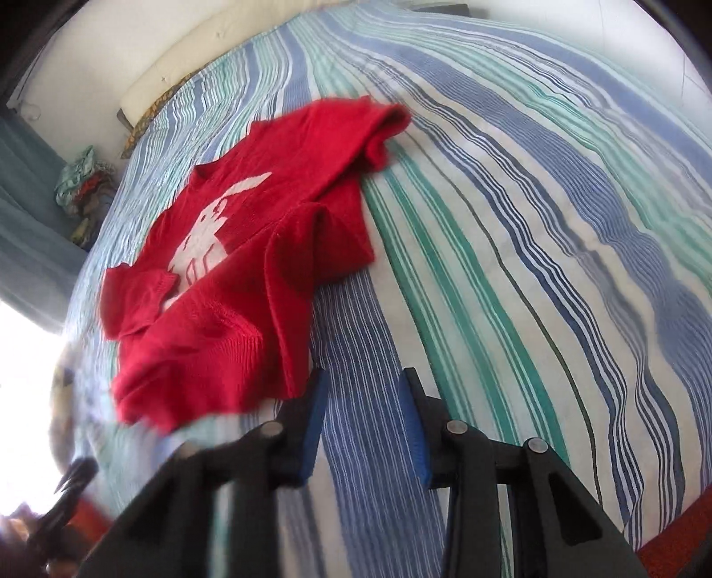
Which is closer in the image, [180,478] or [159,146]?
[180,478]

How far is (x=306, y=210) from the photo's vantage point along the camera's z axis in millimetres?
147

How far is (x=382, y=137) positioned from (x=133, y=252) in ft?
1.659

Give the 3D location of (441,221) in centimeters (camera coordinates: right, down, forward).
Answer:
(5.3, -5.5, 16.6)

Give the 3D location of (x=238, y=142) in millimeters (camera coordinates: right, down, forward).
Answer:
(-189, -256, 342)

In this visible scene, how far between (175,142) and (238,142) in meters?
0.910

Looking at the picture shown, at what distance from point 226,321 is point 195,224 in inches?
9.70

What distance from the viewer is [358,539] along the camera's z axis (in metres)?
0.102

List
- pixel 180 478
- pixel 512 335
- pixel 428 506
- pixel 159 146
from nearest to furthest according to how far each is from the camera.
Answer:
pixel 180 478 → pixel 428 506 → pixel 512 335 → pixel 159 146

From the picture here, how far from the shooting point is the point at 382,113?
6.95 inches

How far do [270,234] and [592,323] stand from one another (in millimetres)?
184

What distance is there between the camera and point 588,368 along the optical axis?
0.327 ft

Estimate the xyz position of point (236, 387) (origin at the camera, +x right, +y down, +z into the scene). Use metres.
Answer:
(-0.073, 0.048, 0.147)

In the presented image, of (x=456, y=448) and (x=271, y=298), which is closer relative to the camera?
(x=456, y=448)

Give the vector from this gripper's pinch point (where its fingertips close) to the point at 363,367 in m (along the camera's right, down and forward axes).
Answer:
(0.001, -0.003, 0.018)

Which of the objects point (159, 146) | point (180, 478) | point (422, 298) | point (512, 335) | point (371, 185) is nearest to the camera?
point (180, 478)

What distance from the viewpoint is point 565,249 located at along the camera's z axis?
0.127m

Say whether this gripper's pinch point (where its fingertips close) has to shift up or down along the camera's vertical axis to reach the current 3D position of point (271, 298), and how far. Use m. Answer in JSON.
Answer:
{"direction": "up", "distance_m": 0.041}

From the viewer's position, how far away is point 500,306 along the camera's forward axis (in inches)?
5.26

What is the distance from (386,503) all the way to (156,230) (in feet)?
1.598

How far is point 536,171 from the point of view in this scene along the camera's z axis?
5.94 inches

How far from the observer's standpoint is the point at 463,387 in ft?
0.410

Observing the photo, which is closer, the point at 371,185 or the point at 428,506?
the point at 428,506

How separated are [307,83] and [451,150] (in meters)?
0.392

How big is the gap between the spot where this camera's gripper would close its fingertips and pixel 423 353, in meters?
0.036

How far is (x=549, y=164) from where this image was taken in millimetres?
148

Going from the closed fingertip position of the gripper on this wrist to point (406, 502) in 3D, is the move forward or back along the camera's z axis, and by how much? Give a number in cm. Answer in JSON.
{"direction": "back", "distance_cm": 2.3}
